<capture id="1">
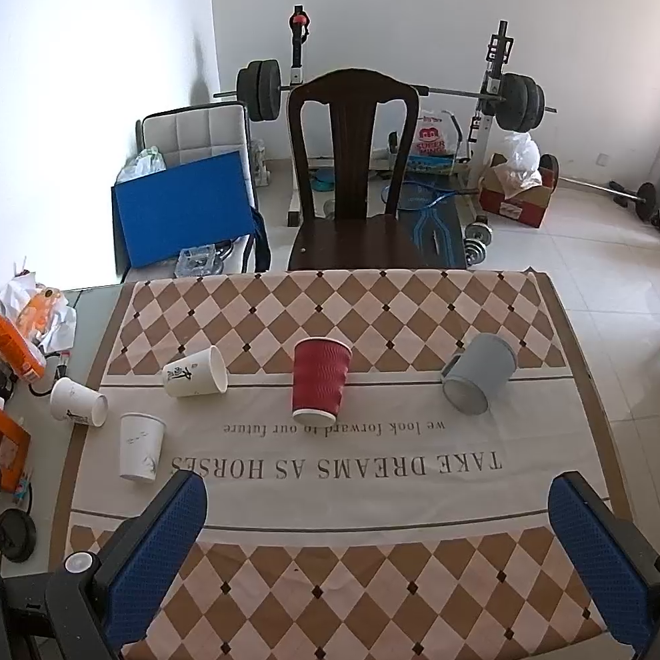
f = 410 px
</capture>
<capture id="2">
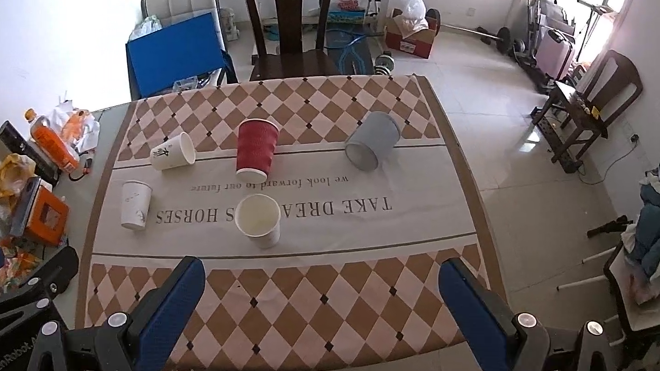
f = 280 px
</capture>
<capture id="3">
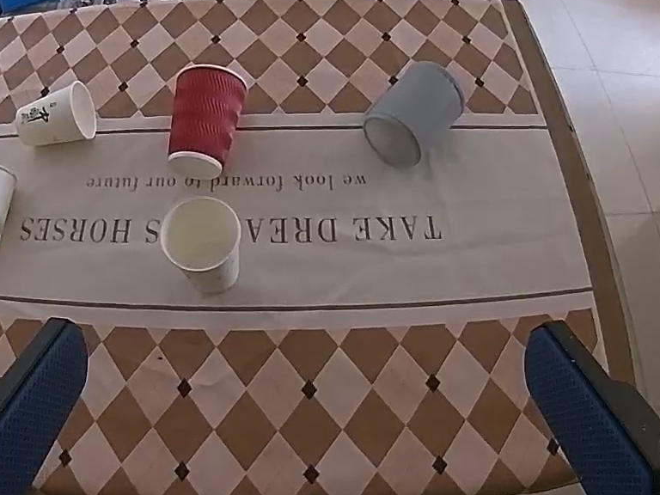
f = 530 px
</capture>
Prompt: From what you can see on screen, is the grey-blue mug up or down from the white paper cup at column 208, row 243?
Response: up

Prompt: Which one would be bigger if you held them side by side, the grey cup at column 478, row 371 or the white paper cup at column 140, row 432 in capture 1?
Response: the grey cup

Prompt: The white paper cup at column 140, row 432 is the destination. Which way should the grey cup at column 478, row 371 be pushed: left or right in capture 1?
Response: left

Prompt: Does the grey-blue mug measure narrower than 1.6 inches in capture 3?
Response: no

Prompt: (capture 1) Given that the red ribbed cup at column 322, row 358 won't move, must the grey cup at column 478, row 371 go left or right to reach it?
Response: left

